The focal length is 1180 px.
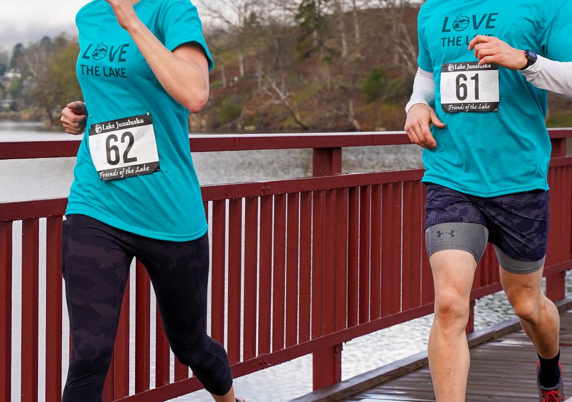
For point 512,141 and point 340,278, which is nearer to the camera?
point 512,141

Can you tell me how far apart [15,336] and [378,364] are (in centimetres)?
506

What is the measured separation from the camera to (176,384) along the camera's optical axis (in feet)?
15.1

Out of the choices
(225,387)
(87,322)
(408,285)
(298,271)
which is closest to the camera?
(87,322)

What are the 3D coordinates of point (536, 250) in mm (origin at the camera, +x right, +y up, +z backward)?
(894, -175, -4222)

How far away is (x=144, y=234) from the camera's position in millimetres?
3309

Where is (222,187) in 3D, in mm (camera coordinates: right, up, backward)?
(-258, 53, -4792)

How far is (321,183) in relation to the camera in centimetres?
555

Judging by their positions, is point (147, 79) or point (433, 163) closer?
point (147, 79)

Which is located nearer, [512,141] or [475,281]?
[512,141]

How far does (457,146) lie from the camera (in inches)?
161

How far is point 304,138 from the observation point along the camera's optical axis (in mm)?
5193

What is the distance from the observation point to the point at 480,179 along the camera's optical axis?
13.3 ft

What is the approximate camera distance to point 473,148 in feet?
13.3

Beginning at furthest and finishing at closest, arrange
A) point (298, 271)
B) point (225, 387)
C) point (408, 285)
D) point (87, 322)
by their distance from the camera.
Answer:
point (408, 285)
point (298, 271)
point (225, 387)
point (87, 322)

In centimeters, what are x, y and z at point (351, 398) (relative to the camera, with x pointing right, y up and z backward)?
(32, -96, -572)

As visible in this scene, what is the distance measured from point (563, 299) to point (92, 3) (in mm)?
6038

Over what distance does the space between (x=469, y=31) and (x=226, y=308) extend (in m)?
1.72

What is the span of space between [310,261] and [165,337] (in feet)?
3.84

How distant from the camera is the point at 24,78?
5474 cm

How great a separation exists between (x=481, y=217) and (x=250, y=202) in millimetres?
1225

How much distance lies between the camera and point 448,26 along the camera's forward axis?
4.12 meters

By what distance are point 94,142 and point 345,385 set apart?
2.87 meters
